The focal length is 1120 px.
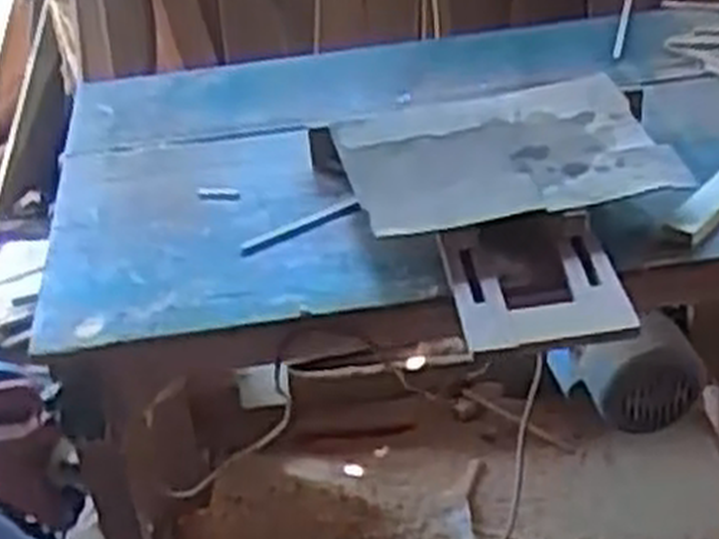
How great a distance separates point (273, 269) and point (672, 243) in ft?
1.535

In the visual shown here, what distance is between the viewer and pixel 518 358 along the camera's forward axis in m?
2.038

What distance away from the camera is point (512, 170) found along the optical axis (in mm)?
1369

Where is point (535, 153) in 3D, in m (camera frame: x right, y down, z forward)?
(0.219, -0.144, 1.411)

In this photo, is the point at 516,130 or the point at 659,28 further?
the point at 659,28

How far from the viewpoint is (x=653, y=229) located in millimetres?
1327

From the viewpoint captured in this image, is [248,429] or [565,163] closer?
[565,163]

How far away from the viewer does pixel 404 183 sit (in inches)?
55.88

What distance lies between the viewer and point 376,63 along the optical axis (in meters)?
1.794

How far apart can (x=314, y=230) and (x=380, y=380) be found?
2.547 feet

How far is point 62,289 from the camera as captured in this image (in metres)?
1.374

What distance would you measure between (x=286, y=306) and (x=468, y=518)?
81.0 centimetres

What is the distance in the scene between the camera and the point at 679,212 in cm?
132.9

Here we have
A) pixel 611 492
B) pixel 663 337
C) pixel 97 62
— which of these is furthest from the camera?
pixel 97 62

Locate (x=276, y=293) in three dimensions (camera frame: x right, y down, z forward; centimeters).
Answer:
(-9.7, 2.9, 131.1)

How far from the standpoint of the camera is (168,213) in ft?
4.898

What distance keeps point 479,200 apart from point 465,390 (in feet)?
2.737

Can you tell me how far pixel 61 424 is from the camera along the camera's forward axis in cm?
133.0

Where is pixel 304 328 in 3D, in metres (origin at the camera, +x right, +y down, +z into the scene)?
(-0.063, 0.067, 1.272)

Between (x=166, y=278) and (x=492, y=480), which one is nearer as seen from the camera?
(x=166, y=278)

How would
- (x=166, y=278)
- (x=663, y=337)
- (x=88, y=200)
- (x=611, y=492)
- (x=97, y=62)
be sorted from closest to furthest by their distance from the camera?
(x=166, y=278), (x=88, y=200), (x=663, y=337), (x=611, y=492), (x=97, y=62)

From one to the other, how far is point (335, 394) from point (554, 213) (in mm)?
903

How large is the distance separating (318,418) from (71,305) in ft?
2.901
